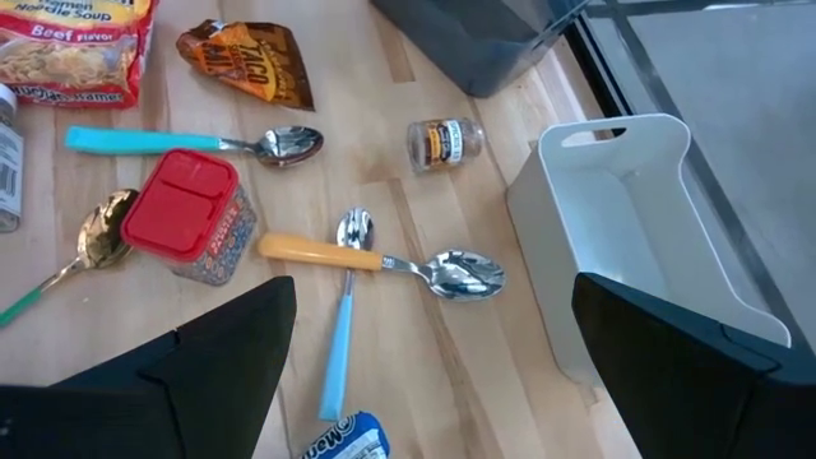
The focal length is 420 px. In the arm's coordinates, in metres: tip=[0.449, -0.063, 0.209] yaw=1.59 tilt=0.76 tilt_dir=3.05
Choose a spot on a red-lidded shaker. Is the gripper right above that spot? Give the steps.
Red-lidded shaker: pixel (193, 213)
Where the gripper would land: (388, 364)
Gap right in the picture ~ -0.123 m
Gap up in the picture ~ 0.075 m
Picture right, in the arm's axes = (cos(yaw), sin(yaw)) = (cos(1.59), sin(1.59)) = (-0.019, 1.000)
Picture up, in the arm's axes = (-sin(yaw), cos(yaw)) = (-1.000, -0.019)
Move = gap right * picture right + gap up * picture up = -0.123 * (-0.019, 1.000) + 0.075 * (-1.000, -0.019) = (-0.073, -0.124) m
New position = tip + move = (0.449, -0.063) + (-0.073, -0.124) = (0.376, -0.187) m
Distance to move = sqrt((-0.073)**2 + (-0.124)**2) = 0.144 m
Lined up (within 0.02 m)? 0.144 >= 0.02, so no
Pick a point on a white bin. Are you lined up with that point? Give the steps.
White bin: pixel (626, 230)
Where the gripper would land: (388, 364)
Gap right in the picture ~ 0.215 m
Gap up in the picture ~ 0.120 m
Picture right, in the arm's axes = (cos(yaw), sin(yaw)) = (cos(1.59), sin(1.59)) = (-0.019, 1.000)
Picture up, in the arm's axes = (-sin(yaw), cos(yaw)) = (-1.000, -0.019)
Move = gap right * picture right + gap up * picture up = 0.215 * (-0.019, 1.000) + 0.120 * (-1.000, -0.019) = (-0.124, 0.213) m
New position = tip + move = (0.449, -0.063) + (-0.124, 0.213) = (0.325, 0.150) m
Distance to move = sqrt((-0.124)**2 + 0.213**2) = 0.246 m
Lined up (within 0.02 m)? 0.246 >= 0.02, so no
